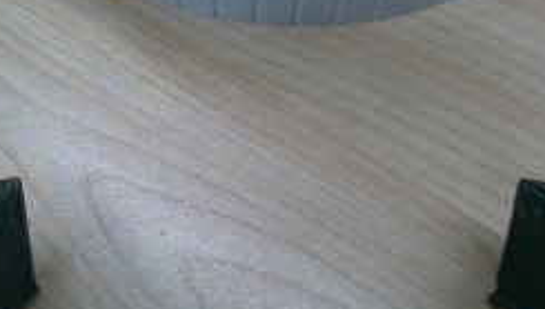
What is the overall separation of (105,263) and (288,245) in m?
0.037

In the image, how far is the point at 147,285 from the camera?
92 millimetres

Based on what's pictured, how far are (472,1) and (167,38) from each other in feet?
0.268

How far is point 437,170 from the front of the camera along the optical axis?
0.362ft

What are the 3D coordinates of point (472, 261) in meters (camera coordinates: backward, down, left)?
(-0.101, 0.022, -0.040)

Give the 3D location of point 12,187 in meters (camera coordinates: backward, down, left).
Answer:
(-0.070, 0.005, 0.040)

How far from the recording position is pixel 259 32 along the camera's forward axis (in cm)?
12.4

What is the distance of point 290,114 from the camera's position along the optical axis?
0.114m

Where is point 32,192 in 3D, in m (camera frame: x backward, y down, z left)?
(-0.099, 0.008, 0.052)

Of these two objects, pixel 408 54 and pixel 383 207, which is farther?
pixel 408 54

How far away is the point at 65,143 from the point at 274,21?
6.0cm

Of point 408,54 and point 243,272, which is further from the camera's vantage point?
point 408,54

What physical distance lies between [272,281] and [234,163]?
27 millimetres

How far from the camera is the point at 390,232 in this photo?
0.102m

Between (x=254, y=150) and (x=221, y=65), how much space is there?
0.081 feet

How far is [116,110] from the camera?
11.0 cm

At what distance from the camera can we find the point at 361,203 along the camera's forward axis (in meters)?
0.105

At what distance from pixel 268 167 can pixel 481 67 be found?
60mm

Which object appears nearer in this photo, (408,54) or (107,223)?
(107,223)

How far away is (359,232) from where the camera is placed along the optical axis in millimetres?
101

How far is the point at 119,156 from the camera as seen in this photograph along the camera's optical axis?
0.342ft
